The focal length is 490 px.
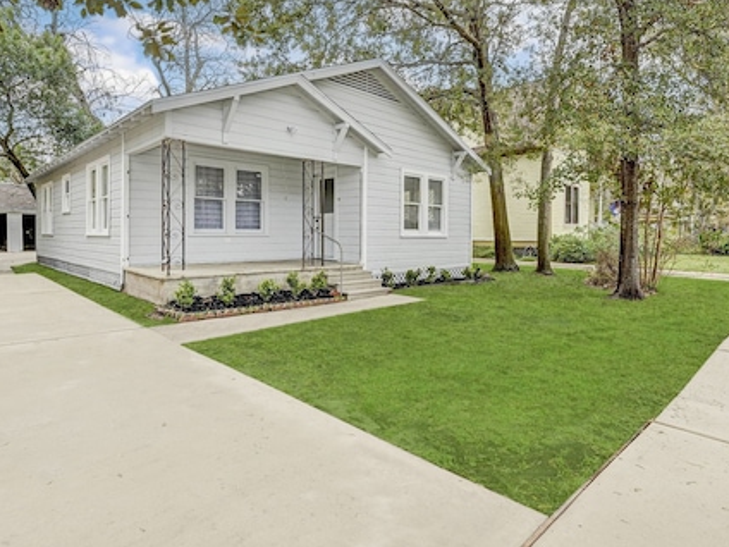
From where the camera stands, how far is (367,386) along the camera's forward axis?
169 inches

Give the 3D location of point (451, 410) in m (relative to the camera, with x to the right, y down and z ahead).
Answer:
(0.65, 1.02, 3.75)

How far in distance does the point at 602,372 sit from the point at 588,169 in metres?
5.61

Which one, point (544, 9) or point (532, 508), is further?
point (544, 9)

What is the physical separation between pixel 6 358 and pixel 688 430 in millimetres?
5984

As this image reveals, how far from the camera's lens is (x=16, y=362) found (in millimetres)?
4744

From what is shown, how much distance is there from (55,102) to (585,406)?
66.1 ft

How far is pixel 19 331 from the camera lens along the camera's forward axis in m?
6.02

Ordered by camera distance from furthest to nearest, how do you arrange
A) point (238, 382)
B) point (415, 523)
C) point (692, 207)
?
point (692, 207)
point (238, 382)
point (415, 523)

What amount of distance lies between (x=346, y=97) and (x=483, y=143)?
208 inches

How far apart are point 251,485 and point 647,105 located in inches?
336

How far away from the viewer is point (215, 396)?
395 cm

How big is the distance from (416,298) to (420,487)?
23.3 feet

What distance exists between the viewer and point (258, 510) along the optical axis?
2.38 metres

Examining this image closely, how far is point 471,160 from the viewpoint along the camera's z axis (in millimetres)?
12898

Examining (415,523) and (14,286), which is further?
(14,286)

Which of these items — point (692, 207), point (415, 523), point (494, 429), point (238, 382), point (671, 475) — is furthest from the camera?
point (692, 207)

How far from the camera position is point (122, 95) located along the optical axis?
21.0 meters

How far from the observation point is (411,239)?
38.8 ft

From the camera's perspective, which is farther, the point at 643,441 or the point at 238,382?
the point at 238,382

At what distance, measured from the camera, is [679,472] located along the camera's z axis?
2862 mm

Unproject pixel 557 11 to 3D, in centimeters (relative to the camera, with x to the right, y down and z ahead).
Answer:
(425, -579, 1044)

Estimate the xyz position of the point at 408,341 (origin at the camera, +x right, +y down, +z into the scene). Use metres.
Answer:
(0.53, 0.81, 5.99)
